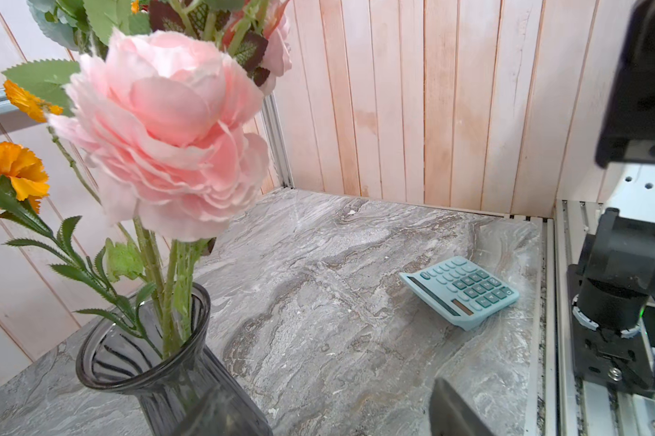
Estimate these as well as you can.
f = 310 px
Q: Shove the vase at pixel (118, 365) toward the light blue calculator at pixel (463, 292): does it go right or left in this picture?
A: right
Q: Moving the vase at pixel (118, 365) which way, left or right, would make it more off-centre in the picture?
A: left
